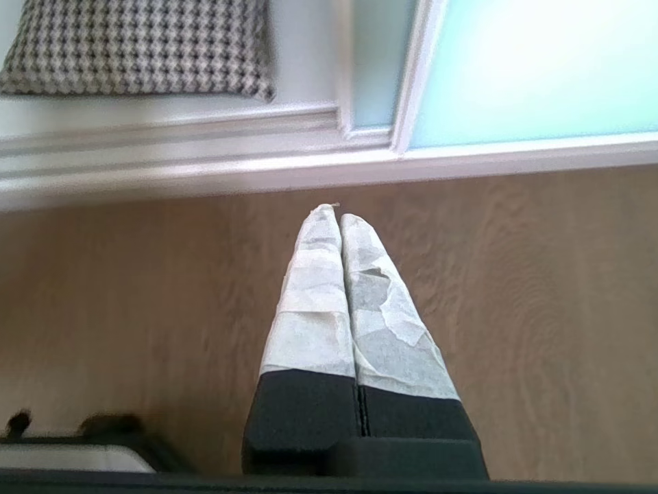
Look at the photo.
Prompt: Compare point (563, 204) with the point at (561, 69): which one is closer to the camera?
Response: That's the point at (561, 69).

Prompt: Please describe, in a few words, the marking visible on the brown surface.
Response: Wood grain

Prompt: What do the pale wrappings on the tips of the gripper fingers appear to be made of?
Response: The wrappings appear to be made of white masking tape.

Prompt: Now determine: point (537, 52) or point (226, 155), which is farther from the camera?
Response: Point (226, 155) is deeper.

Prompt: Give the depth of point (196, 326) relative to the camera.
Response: Estimated at 27.6 in.

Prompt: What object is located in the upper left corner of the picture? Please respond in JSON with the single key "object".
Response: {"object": "cushion"}

